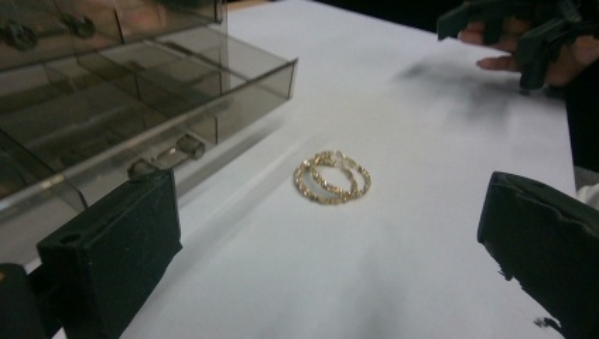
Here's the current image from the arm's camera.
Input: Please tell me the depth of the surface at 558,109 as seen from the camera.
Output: 13.6 in
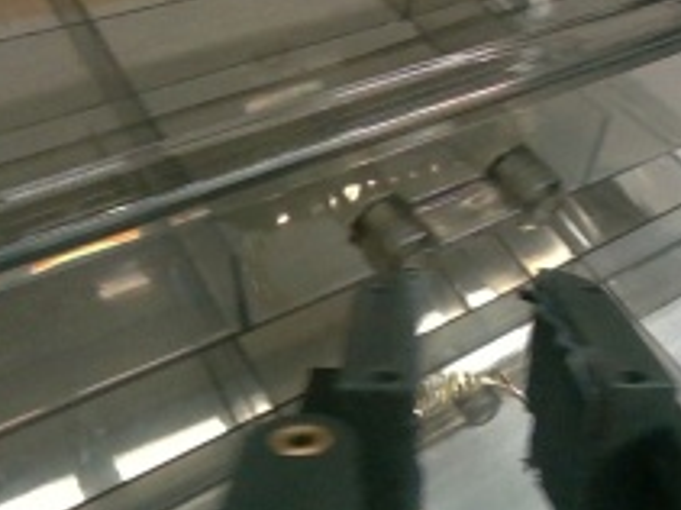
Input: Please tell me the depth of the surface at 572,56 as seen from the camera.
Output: 4.4 in
